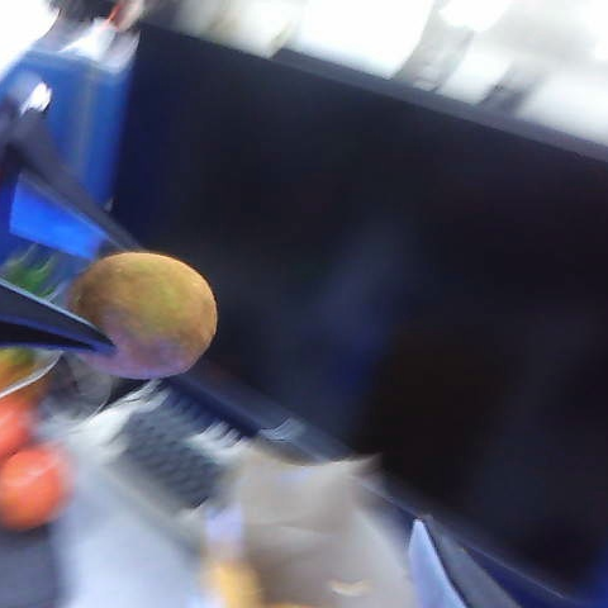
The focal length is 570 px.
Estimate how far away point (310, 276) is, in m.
0.56
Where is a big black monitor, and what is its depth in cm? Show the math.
Position in the image: (380, 291)
Endpoints: (341, 441), (441, 111)
Size in the image = √((441 - 341)² + (441 - 111)²) = 345 px
True size ≈ 32.5 cm
Depth = focal length × true size / size in the image = 570 × 32.5 / 345 = 53.7 cm
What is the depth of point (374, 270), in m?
0.53
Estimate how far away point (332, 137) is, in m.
0.52
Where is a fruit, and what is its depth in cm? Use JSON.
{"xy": [146, 313], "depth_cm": 23.4}
